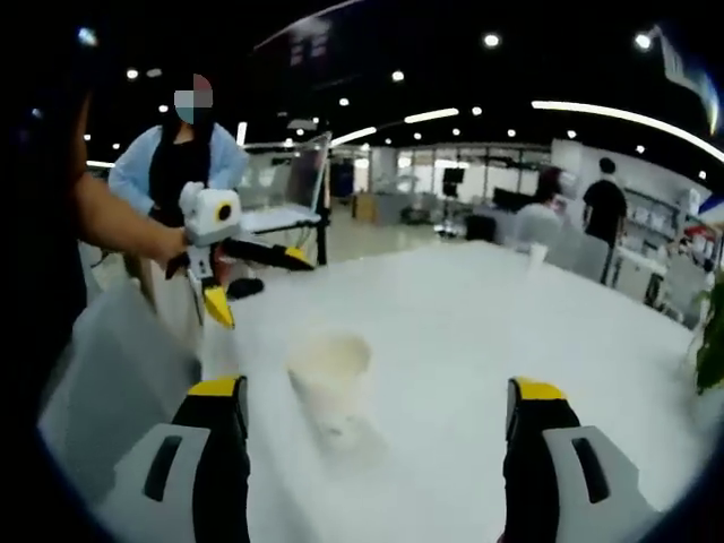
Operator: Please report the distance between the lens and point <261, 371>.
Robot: about 29.6 cm
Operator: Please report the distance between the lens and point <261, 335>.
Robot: about 37.7 cm
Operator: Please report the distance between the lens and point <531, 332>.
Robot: about 40.2 cm
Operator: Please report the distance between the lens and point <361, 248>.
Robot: about 398.3 cm
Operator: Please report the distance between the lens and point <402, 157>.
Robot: about 595.5 cm
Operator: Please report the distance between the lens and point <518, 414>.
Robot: about 7.0 cm
